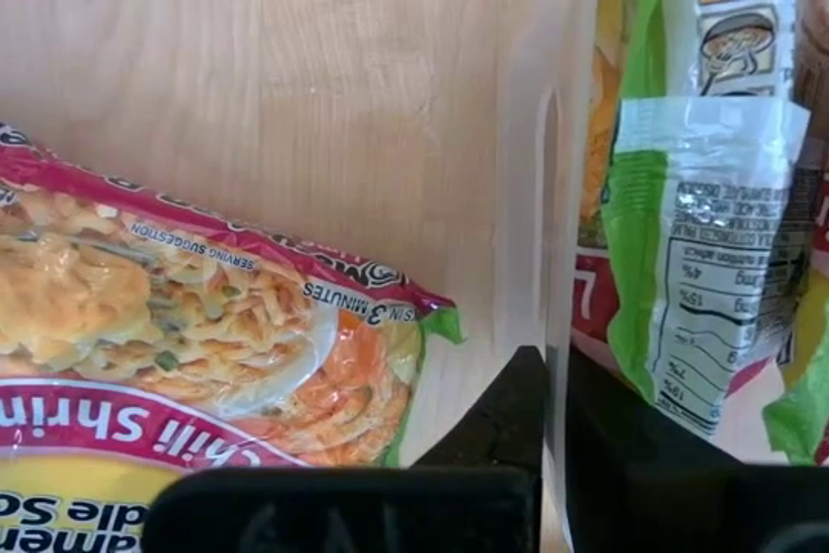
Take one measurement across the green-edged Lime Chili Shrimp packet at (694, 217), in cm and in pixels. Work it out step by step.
Actual size ≈ 2.8 cm
Edges: (604, 217), (782, 217)
Size in pixels = 782 - 604 = 178 px
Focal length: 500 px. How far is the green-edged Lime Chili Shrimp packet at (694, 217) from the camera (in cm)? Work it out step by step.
Distance = focal length × actual size / size in pixels = 500 × 2.8 / 178 = 7.9 cm
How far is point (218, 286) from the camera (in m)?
0.118
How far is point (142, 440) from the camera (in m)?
0.118
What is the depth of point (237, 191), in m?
0.141
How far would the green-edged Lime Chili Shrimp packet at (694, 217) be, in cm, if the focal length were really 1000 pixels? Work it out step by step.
Distance = focal length × actual size / size in pixels = 1000 × 2.8 / 178 = 15.7 cm
